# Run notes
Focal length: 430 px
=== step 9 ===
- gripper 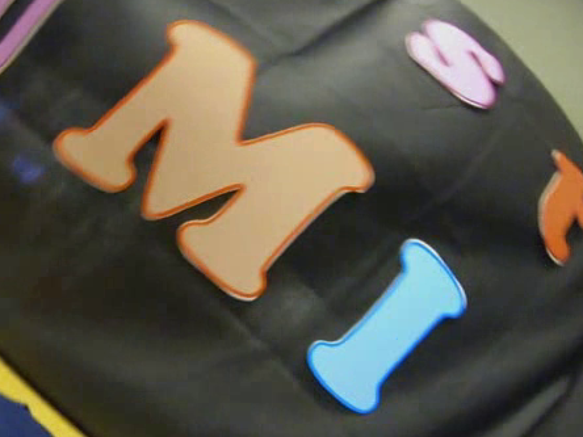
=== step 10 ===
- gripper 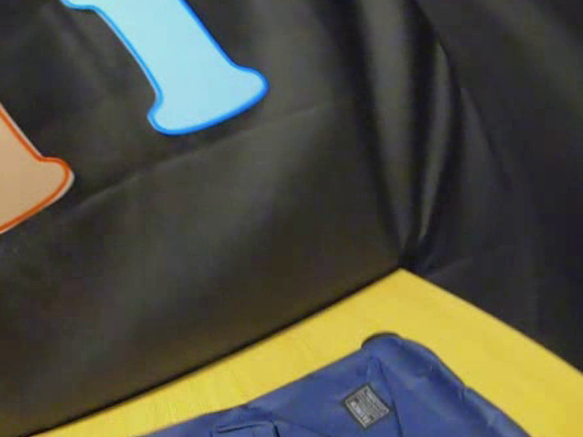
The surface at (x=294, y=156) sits 549 mm from the camera.
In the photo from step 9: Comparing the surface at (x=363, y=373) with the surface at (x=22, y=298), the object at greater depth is the surface at (x=363, y=373).
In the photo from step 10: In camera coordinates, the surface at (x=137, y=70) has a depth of 458 mm.
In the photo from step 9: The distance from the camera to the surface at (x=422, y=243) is 673 mm.
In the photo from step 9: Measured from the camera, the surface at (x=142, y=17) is 513 mm away.
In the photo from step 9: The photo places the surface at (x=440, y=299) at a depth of 684 mm.
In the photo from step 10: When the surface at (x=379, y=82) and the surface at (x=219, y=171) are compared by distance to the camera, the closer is the surface at (x=219, y=171).
